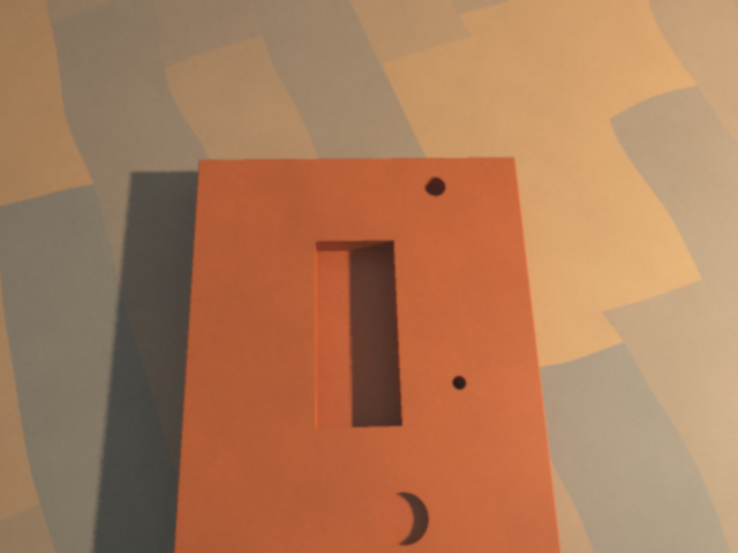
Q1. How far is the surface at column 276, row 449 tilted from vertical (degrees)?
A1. 90°

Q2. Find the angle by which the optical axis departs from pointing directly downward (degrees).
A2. 18°

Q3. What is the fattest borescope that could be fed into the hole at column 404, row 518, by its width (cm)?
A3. 2.0 centimetres

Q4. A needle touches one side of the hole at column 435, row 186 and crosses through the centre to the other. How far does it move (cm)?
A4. 1.0 centimetres

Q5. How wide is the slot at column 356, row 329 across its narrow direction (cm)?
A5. 3.7 centimetres

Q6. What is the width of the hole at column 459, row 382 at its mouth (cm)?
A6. 0.6 centimetres

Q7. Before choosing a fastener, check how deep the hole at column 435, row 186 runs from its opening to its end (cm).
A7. 1.1 centimetres

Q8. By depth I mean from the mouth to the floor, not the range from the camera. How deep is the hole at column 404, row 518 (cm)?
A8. 0.4 centimetres

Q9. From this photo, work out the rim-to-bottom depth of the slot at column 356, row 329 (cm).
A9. 1.4 centimetres

